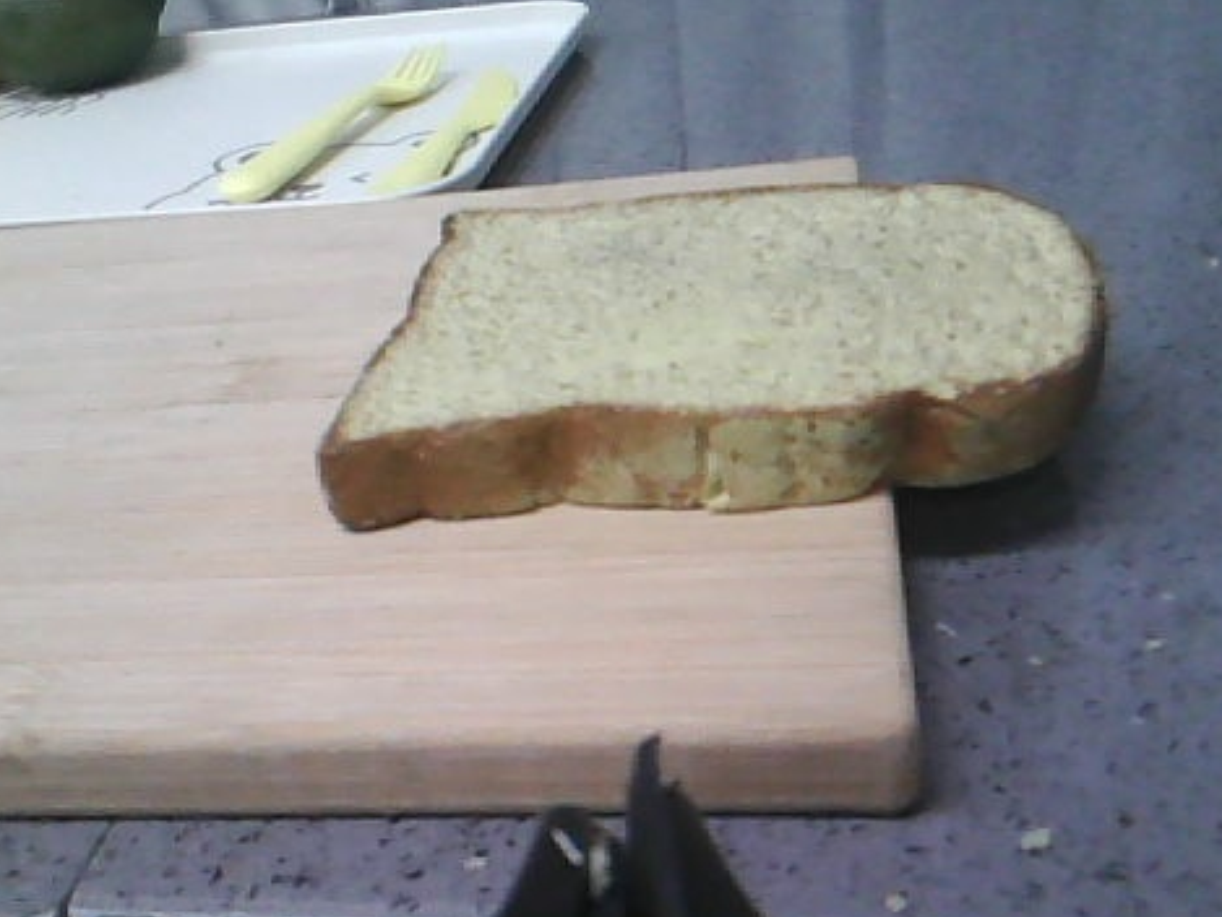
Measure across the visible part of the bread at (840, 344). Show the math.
True size ≈ 13.9 cm
Edges: (366, 367), (1103, 332)
Size in the image = √((1103 − 366)² + (367 − 332)²) = 738 px
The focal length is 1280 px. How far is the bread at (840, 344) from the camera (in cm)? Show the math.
Distance from the camera = focal length × true size / size in the image = 1280 × 13.9 / 738 = 24.1 cm
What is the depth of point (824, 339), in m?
0.241
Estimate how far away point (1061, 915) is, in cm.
16.9
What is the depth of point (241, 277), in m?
0.355
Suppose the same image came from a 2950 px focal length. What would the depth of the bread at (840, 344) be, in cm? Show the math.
Distance from the camera = focal length × true size / size in the image = 2950 × 13.9 / 738 = 55.6 cm
